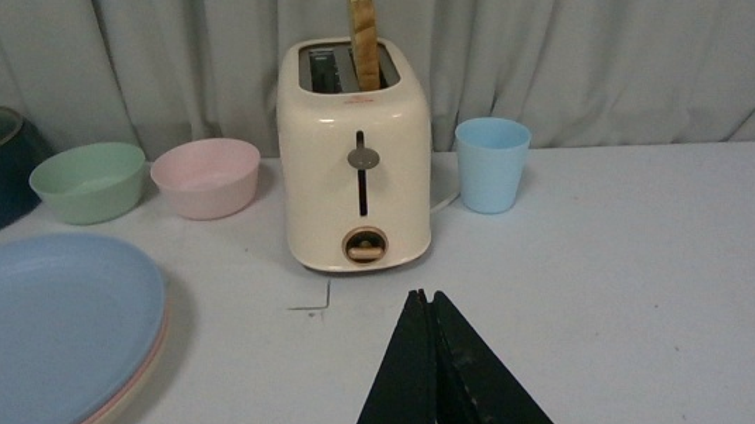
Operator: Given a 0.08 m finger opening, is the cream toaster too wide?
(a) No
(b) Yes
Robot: b
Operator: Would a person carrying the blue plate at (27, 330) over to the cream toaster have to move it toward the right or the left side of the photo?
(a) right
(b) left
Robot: a
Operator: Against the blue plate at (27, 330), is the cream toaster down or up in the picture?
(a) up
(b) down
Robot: a
